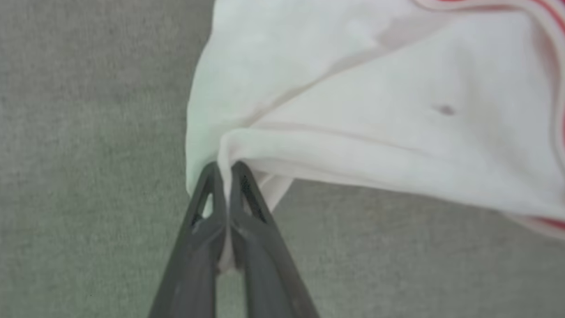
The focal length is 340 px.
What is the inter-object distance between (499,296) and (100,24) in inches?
7.19

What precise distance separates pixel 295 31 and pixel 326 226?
71mm

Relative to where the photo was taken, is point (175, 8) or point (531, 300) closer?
point (175, 8)

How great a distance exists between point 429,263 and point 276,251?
91 mm

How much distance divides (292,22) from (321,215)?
0.229 feet

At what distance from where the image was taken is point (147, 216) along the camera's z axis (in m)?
0.12

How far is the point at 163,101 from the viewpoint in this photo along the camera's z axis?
0.12m

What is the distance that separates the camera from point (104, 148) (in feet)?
0.38

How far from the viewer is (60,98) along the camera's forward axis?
0.365ft

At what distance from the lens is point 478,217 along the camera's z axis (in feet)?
0.46

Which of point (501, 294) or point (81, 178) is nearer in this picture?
point (81, 178)

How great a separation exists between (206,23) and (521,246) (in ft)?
0.48

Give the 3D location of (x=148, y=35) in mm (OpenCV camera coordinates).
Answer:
(-49, -45, 116)

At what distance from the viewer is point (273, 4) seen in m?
0.11

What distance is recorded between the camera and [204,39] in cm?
11.9

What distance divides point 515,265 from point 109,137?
160 mm

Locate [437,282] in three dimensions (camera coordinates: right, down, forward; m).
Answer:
(0.057, 0.045, 0.142)

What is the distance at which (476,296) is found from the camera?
0.478 ft

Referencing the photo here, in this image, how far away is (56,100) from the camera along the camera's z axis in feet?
0.36

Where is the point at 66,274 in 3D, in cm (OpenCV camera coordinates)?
(-7.9, 4.3, 12.0)
